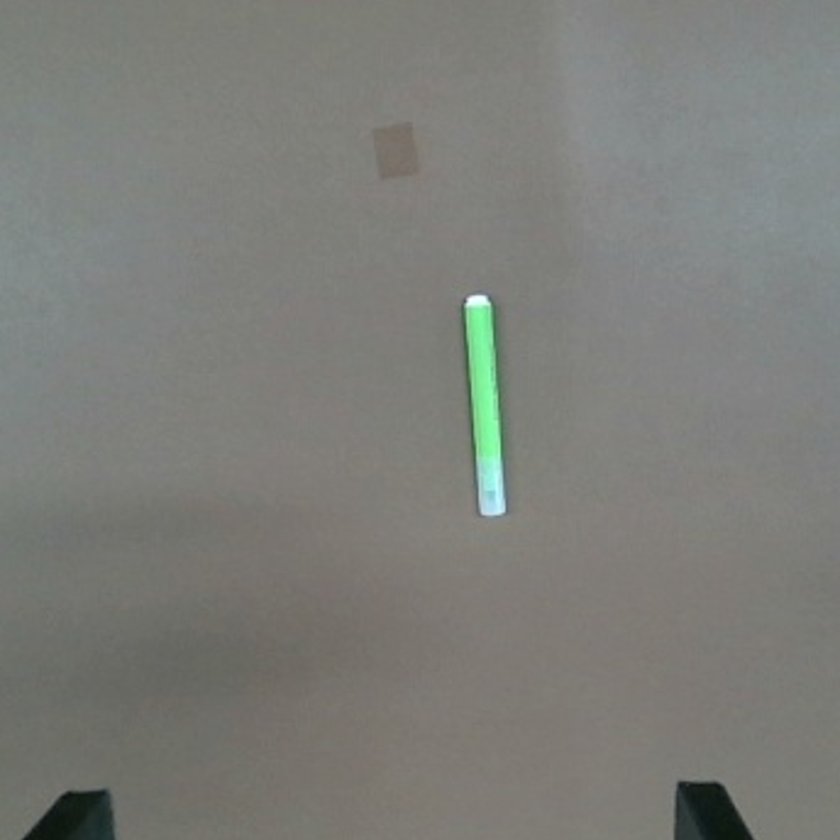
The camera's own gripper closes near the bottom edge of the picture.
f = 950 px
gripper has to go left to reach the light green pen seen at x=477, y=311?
No.
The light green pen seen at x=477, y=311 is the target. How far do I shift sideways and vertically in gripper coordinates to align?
20 mm to the right; 106 mm up.
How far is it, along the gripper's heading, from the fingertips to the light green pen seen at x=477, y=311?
Roughly 408 mm.
